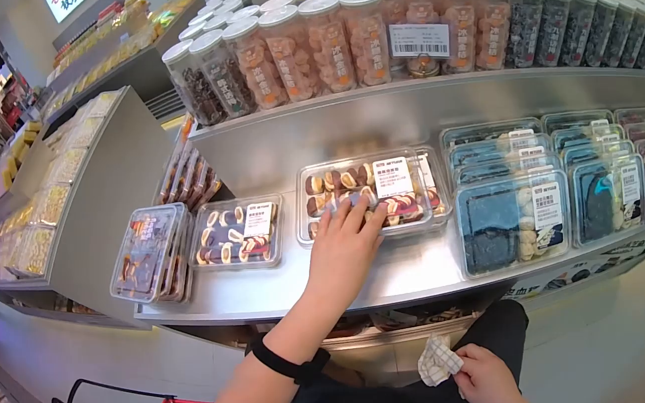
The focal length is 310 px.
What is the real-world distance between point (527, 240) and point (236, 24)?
0.567 m

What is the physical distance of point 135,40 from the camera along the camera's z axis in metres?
1.744

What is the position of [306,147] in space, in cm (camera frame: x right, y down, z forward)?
(-3.4, -11.2, 63.1)

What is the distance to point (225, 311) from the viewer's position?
56.2 centimetres

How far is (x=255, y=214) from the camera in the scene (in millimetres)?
603

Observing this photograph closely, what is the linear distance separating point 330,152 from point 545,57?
1.481 ft

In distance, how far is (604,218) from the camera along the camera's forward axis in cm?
38.7

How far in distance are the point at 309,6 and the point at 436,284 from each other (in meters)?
0.557

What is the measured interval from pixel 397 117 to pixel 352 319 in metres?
0.697

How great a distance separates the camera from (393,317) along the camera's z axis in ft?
2.794

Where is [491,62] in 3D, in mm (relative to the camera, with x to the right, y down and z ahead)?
(265, -225, 403)

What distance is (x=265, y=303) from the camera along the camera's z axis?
0.552m

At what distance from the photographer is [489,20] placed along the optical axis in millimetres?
341

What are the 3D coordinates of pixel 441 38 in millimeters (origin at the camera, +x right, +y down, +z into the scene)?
(166, -240, 378)

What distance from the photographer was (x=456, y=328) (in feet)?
3.019

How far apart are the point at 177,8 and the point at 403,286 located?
266.9cm

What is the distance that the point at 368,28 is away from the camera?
0.366 metres
